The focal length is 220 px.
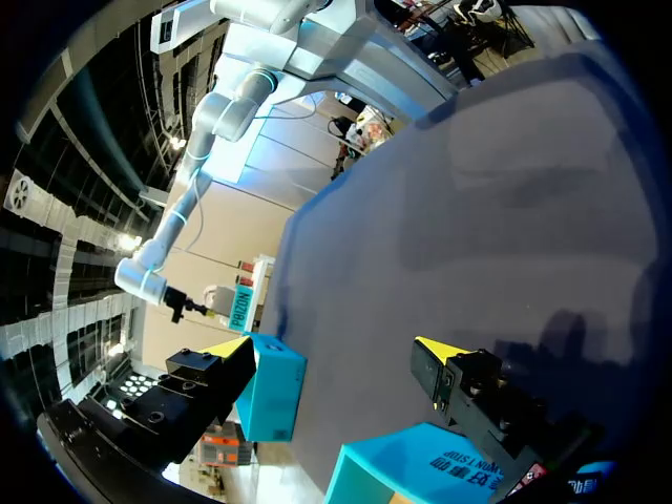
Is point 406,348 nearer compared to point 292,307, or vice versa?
point 406,348

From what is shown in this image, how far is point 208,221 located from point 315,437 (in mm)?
2286

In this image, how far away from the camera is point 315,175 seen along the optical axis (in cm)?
271.3

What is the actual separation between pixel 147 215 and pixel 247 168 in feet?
13.171

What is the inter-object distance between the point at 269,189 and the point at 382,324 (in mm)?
2306

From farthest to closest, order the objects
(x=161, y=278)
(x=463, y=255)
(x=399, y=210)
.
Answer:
(x=161, y=278)
(x=399, y=210)
(x=463, y=255)

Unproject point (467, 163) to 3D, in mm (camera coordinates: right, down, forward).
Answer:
(231, -163, 310)

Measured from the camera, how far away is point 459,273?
0.283 metres

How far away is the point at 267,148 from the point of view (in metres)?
2.404

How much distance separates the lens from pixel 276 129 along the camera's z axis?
2435mm

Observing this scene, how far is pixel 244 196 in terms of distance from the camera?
2.236 meters

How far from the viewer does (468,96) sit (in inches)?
12.54

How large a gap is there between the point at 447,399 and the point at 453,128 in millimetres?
475

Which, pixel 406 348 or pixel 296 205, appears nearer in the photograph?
pixel 406 348

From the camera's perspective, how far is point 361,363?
39.8cm

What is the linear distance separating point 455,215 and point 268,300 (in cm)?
103.3

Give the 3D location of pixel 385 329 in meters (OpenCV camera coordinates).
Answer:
(0.093, 0.130, 0.378)

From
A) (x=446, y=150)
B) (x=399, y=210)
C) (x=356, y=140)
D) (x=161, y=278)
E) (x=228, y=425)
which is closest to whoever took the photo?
(x=446, y=150)

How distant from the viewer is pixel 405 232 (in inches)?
16.17

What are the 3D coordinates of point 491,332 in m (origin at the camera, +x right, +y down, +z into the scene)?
(0.194, 0.093, 0.212)

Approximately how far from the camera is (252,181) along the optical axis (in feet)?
7.405

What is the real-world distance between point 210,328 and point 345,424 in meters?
2.441

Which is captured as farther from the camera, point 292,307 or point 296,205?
point 296,205
